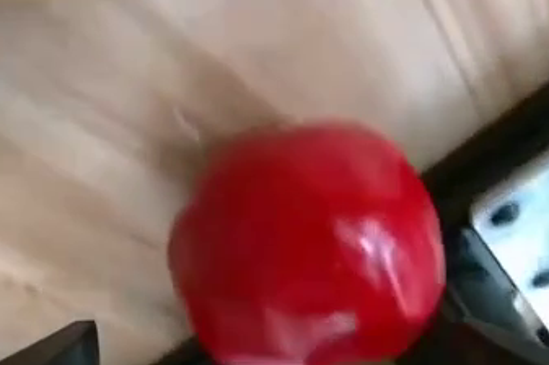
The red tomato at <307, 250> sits 2 centimetres from the gripper's fingertips.
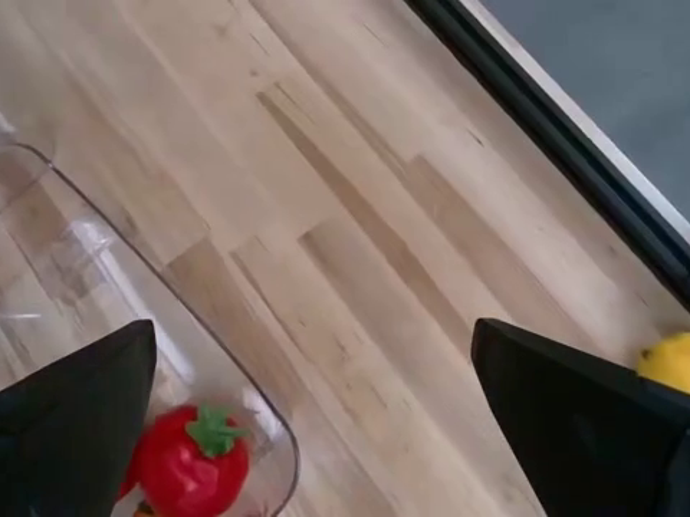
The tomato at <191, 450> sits 20 centimetres from the gripper's fingertips.
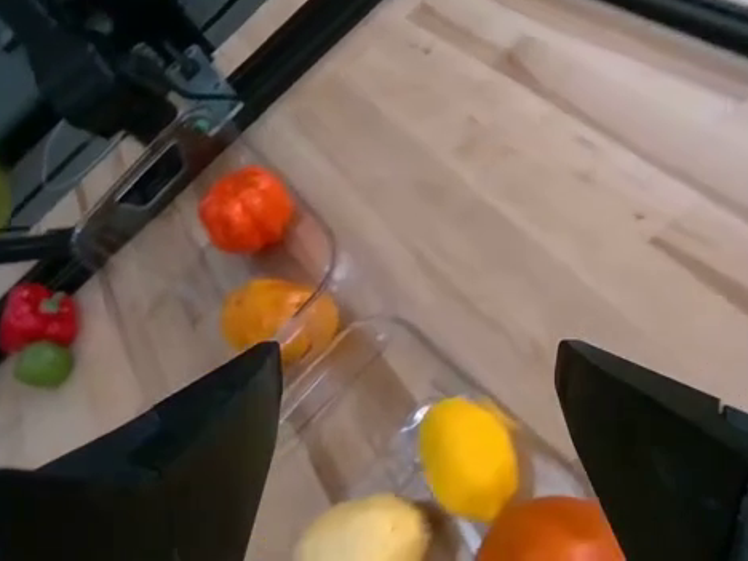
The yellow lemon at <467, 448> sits 19 centimetres from the gripper's fingertips.
